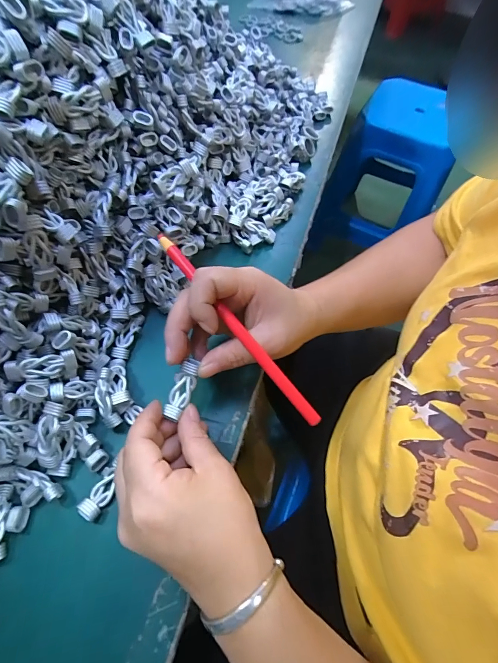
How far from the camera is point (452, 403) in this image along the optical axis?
200 millimetres

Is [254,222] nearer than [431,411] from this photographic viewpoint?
No

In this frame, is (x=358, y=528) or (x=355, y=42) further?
(x=355, y=42)

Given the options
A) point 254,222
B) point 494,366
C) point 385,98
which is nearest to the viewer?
point 494,366

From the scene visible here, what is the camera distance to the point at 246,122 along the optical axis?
0.35 m

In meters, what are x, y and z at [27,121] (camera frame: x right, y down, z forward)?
(-0.140, -0.132, 0.207)

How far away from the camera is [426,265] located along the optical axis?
11.96 inches

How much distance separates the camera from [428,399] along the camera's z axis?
0.21 m

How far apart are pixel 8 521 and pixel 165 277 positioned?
214 millimetres

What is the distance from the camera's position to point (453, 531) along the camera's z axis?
0.499ft

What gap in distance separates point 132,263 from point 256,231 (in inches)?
5.32

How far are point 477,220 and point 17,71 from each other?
298 mm

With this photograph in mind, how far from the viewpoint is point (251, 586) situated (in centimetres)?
18.0

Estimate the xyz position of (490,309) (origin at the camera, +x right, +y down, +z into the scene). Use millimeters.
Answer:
(137, -13, 199)

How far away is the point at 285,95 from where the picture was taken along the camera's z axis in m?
0.45

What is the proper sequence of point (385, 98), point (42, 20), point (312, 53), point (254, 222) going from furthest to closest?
1. point (385, 98)
2. point (312, 53)
3. point (254, 222)
4. point (42, 20)

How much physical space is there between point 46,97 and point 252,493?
45.9cm

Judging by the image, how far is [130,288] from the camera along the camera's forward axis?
293 millimetres

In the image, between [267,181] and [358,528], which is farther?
[267,181]

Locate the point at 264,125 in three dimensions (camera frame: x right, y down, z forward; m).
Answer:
(0.018, -0.251, 0.411)

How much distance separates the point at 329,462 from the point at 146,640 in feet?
0.66

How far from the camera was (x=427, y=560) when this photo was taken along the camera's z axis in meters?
0.16

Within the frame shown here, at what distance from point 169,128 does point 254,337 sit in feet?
0.68
